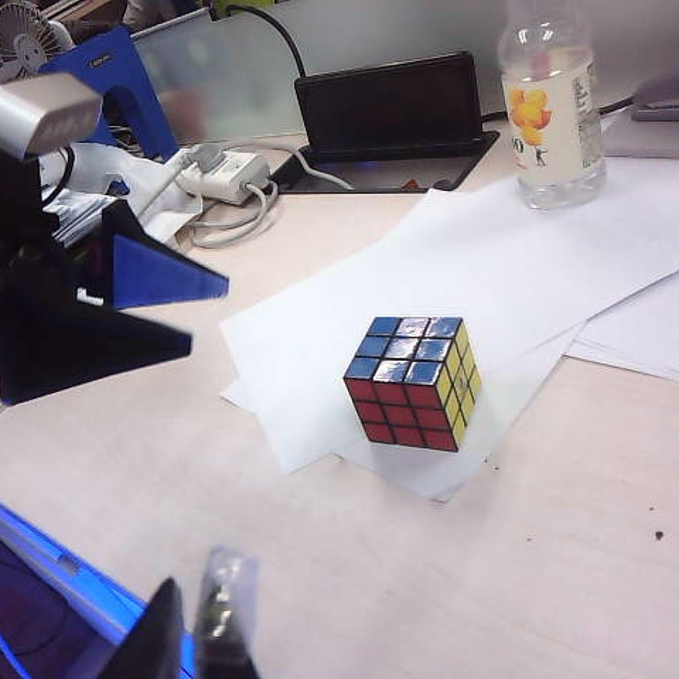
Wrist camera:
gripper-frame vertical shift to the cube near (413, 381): 12.6cm down.
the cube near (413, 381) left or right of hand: Right.
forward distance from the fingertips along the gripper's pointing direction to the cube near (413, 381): 23.2cm.
